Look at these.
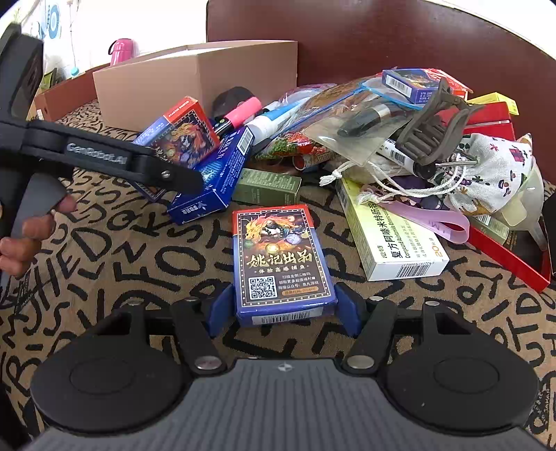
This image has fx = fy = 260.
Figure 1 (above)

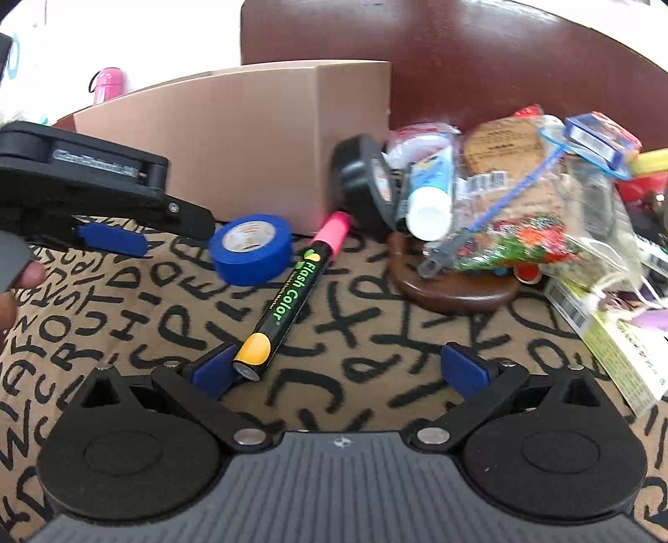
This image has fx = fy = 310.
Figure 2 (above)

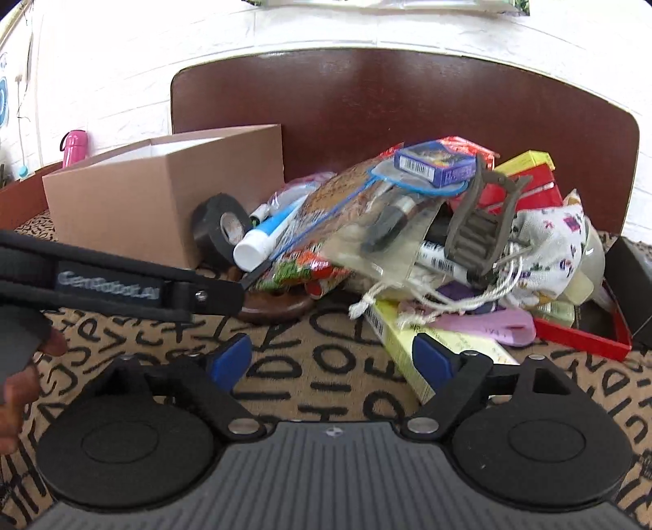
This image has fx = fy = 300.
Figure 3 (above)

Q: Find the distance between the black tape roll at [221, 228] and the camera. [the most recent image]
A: around 10.9 inches
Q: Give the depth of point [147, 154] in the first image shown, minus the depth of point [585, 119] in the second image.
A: -3.0 inches
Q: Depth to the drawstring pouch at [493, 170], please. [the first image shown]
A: around 5.9 inches
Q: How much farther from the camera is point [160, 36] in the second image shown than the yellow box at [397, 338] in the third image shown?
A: 7.6 inches
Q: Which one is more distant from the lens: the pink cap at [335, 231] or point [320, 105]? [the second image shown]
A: the pink cap at [335, 231]
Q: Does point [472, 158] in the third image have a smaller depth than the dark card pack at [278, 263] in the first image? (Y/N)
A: N
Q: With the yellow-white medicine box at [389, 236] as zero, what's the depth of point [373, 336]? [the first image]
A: around -4.6 inches
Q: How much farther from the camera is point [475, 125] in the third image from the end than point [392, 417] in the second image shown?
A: 2.5 inches
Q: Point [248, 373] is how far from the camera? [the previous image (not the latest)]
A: around 5.3 inches
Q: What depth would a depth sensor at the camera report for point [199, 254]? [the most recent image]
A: around 11.6 inches
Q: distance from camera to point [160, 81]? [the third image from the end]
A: around 10.7 inches
